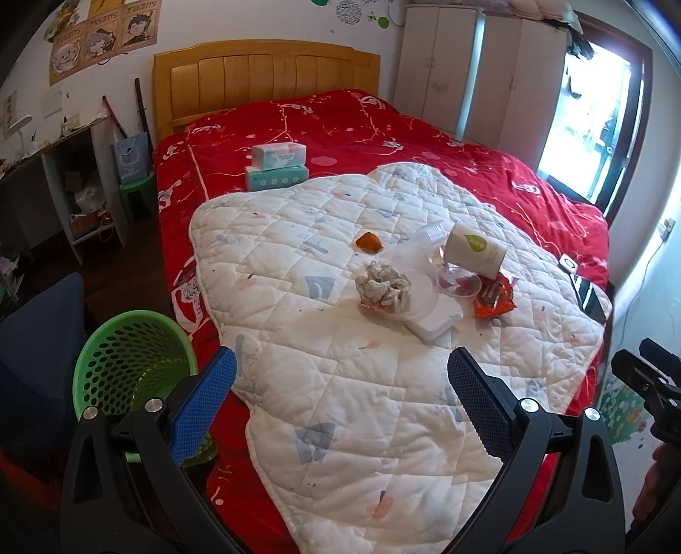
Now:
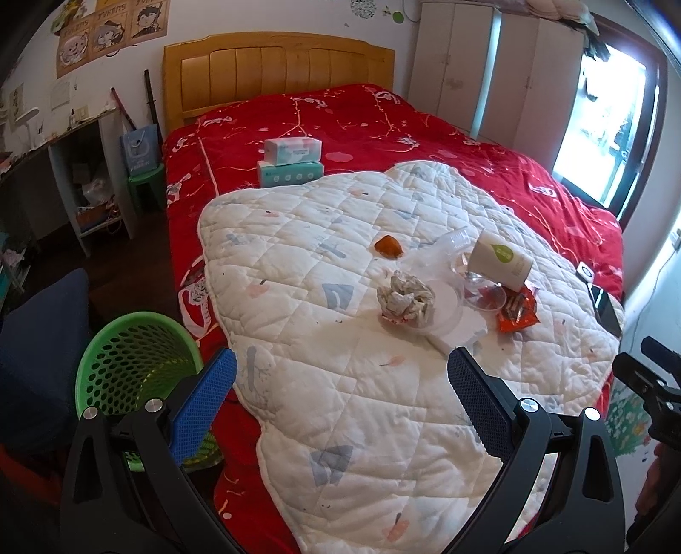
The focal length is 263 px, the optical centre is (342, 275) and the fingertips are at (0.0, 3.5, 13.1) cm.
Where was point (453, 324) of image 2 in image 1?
[428, 309]
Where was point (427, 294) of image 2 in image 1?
[402, 281]
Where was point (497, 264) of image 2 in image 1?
[471, 254]
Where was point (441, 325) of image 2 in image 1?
[417, 310]
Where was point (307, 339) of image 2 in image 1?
[290, 326]
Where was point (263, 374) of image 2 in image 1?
[250, 359]
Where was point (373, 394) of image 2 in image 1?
[352, 375]
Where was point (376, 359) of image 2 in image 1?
[355, 342]
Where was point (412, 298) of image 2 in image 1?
[388, 285]
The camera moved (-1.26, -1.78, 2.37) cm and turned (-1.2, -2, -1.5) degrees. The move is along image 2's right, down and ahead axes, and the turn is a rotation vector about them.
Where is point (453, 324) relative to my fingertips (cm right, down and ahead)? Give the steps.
Same point in image 1: (428, 309)
Lens distortion: too large to triangulate
Depth ≈ 27.6 cm
Right of the camera ≈ 12.5 cm
Down from the camera ≈ 5.6 cm
Offset = (right, down, depth) - fingertips = (12.5, 5.6, 27.6) - (0.0, 3.5, 13.1) = (12.5, 2.1, 14.5) cm
Would closing now pinch that exact spot? no
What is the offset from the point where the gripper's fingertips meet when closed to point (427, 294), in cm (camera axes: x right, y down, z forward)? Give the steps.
Same point in image 1: (402, 281)
Lens distortion: small
With the camera's turn undone = (402, 281) rotated by (1.2, 2, 1.5) degrees = (412, 277)
Disparity in y = 277 - 294 = -17 px
Pixels from centre = 277 - 275 = 2 px
Depth = (focal length · move down - pixels from centre · move ahead) / disparity = (263 · (-1.78) - 2 · 2.37) / (-17) = (-468.14 - 4.74) / (-17) = -472.88 / (-17) = 27.8 cm
Right of the camera ≈ 9.3 cm
Down from the camera ≈ 2.1 cm
Offset = (right, down, depth) - fingertips = (9.3, 2.1, 27.8) - (0.0, 3.5, 13.1) = (9.3, -1.4, 14.7) cm
Would closing now pinch that exact spot? no
